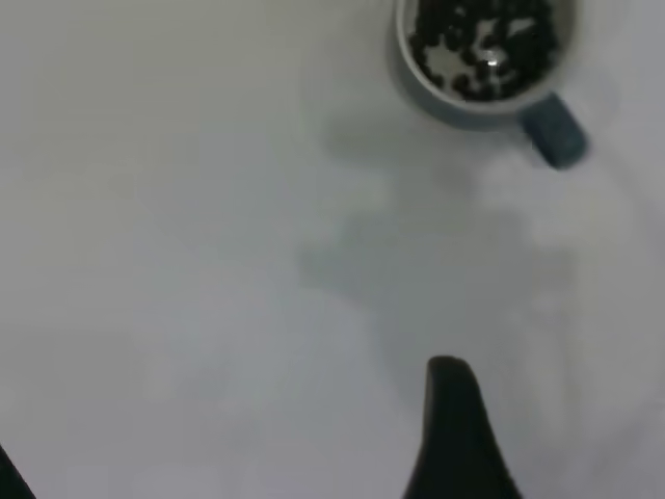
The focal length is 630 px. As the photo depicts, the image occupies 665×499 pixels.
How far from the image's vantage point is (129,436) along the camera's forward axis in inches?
16.52

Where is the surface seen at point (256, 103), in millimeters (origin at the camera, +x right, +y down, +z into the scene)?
(-49, -91, 376)

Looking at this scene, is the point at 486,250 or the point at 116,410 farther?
the point at 116,410

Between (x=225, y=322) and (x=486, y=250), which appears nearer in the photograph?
(x=486, y=250)

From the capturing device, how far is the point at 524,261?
0.364 metres

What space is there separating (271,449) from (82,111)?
24.0cm

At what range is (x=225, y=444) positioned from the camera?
1.344 ft

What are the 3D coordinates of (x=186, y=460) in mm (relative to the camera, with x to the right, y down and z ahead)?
(-99, 132, 416)

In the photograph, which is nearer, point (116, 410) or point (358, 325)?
point (358, 325)

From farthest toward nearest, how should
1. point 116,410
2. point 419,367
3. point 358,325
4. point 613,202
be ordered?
point 116,410 → point 358,325 → point 613,202 → point 419,367

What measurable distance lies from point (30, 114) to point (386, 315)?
0.251 meters

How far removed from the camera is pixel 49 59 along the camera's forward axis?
390 mm

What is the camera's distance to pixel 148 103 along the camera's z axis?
0.385 meters

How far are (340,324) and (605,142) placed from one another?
0.595 ft

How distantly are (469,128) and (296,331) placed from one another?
0.158 m

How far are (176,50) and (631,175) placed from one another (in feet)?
0.879

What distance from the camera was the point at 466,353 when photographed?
1.237 feet

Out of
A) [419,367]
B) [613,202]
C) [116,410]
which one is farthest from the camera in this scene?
[116,410]

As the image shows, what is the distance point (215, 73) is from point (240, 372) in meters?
0.183

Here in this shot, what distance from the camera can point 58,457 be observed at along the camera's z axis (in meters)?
0.430

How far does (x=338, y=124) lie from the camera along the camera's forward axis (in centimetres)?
37.0

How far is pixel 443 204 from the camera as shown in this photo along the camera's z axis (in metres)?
0.367

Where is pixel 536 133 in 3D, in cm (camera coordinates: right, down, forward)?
(10.6, -6.7, 34.6)
